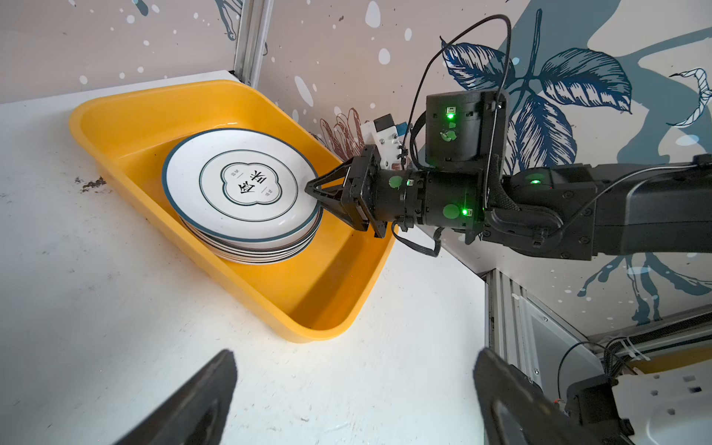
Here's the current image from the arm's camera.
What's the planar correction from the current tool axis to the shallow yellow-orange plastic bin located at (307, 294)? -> Left by 2.3 in, then down by 5.7 in
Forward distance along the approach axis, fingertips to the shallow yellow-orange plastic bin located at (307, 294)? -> 7.5 in
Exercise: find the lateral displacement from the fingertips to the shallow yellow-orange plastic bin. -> Left by 2.3 in
